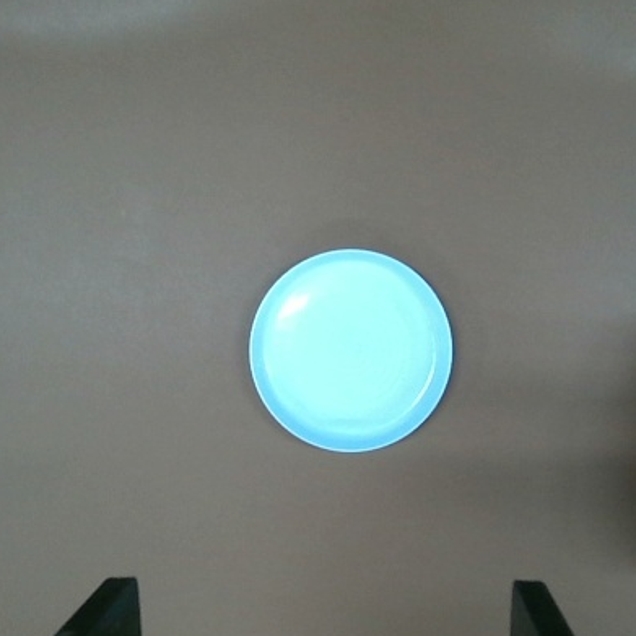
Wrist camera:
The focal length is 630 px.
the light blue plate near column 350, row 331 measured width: 18 centimetres
